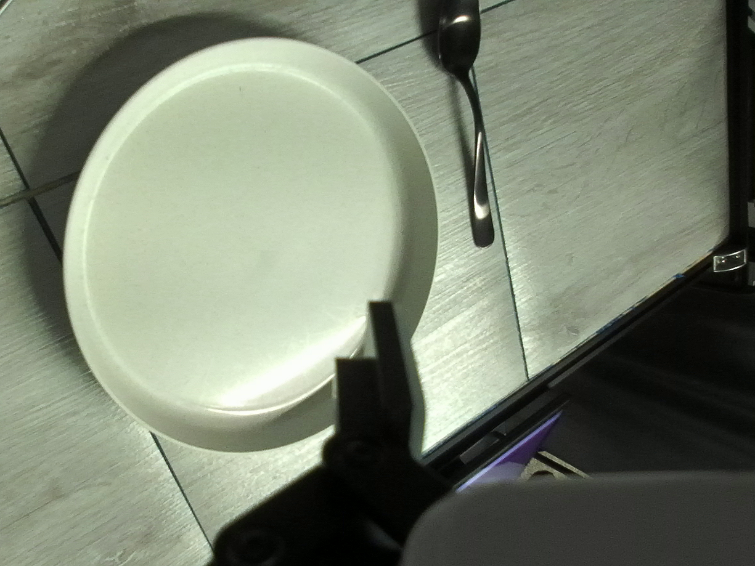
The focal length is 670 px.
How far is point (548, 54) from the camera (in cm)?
50.5
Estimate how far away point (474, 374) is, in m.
0.56
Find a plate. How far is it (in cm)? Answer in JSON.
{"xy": [253, 218], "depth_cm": 41.2}
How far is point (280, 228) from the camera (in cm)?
42.4
